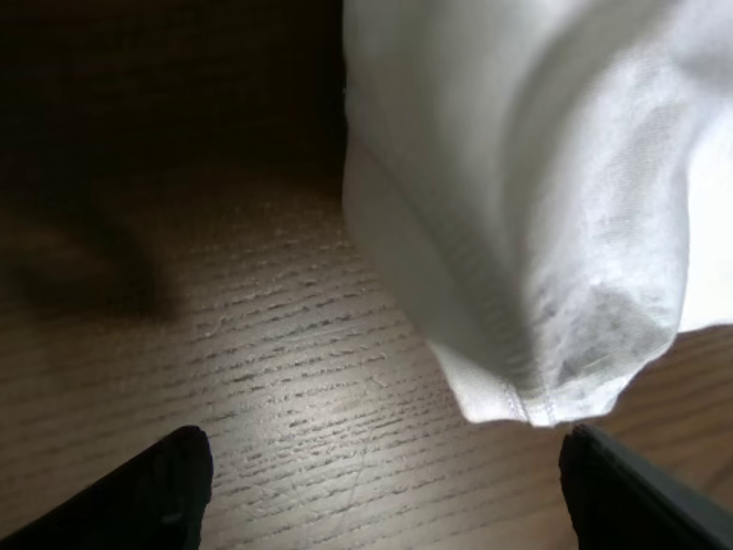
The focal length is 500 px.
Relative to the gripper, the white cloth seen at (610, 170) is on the right.
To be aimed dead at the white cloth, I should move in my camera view up.
